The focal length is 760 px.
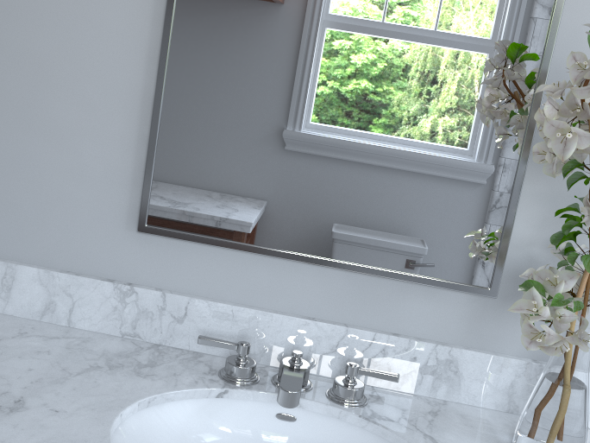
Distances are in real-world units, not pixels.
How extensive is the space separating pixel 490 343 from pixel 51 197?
0.90 meters

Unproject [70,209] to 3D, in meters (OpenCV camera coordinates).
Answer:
(-0.44, -0.02, 1.50)

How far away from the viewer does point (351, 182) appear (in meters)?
1.42

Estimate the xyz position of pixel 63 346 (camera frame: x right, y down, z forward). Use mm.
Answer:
(-437, 236, 1435)

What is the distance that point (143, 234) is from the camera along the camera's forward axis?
150 cm

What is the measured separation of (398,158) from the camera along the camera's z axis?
1407 mm

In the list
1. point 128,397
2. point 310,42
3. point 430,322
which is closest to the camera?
point 128,397

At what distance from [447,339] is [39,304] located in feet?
2.66

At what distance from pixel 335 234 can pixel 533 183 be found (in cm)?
37

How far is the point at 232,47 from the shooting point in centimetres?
139

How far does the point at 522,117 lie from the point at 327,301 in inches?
19.7

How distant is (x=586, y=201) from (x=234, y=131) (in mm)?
622

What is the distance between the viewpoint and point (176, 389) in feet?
4.40

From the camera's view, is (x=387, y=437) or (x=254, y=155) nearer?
(x=387, y=437)

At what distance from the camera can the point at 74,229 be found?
1.51 m

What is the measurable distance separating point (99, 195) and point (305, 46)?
1.63 feet

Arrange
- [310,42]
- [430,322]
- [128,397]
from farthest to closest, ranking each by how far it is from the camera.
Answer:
1. [430,322]
2. [310,42]
3. [128,397]

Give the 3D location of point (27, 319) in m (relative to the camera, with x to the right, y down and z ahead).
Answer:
(-0.54, 0.20, 1.53)

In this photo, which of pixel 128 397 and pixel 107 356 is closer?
pixel 128 397

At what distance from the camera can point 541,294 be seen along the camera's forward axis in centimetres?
125

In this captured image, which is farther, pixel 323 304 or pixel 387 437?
pixel 323 304

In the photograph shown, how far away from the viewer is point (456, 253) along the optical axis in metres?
1.43

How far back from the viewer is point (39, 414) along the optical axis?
1178 millimetres
